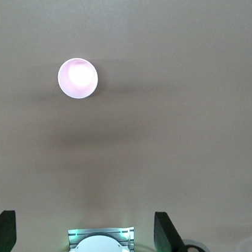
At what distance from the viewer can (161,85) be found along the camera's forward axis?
549mm

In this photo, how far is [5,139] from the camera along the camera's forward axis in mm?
552

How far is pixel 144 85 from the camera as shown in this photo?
21.45 inches

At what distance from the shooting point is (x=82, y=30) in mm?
486

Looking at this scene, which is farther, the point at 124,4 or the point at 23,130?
the point at 23,130

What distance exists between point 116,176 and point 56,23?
1.297 ft

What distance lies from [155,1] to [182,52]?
121 millimetres

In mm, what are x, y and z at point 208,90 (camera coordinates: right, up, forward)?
(189, 83, 566)

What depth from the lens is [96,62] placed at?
1.687 ft

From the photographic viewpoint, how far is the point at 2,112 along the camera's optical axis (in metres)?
0.527

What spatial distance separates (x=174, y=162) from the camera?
62.9 centimetres

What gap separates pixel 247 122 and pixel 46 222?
0.606 m

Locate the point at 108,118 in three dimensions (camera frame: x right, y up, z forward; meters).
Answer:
(-0.044, 0.018, 0.564)

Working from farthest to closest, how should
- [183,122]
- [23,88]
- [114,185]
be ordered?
[114,185], [183,122], [23,88]

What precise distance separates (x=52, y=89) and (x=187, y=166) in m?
0.400

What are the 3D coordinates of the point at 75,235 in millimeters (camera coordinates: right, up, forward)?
(-150, -330, 689)

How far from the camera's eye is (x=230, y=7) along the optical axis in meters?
0.506

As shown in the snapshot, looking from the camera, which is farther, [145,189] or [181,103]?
[145,189]

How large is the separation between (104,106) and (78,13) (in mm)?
207

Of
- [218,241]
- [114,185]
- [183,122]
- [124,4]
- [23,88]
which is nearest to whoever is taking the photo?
[124,4]

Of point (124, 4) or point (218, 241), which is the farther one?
point (218, 241)

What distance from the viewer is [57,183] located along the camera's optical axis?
0.615 metres

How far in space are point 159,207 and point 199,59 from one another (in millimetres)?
412
